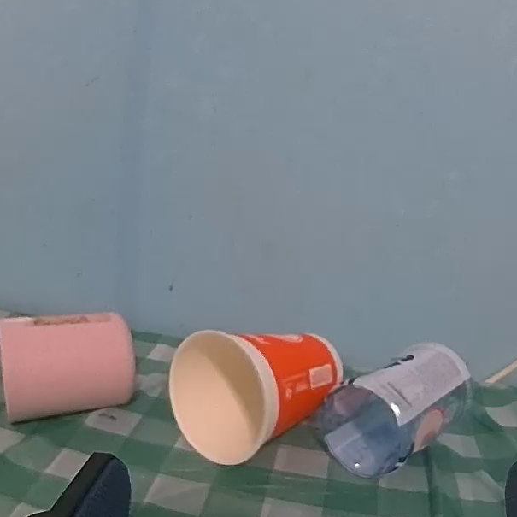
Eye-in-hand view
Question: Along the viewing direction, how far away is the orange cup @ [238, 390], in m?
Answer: 0.342 m.

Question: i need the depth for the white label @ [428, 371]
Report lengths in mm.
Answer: 353 mm.

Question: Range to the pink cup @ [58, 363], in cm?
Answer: 31.4 cm.

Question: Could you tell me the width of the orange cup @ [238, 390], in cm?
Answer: 10.4 cm.

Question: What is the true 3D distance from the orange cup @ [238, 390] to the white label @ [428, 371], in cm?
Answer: 12.8 cm.

